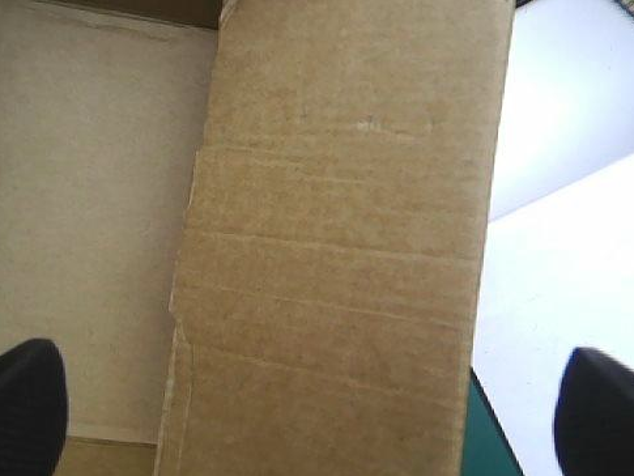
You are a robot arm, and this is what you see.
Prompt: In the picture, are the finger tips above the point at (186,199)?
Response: No

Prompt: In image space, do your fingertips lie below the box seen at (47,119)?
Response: Yes

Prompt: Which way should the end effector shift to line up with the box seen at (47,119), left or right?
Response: Left

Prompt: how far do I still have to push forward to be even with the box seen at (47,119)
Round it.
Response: About 6 inches

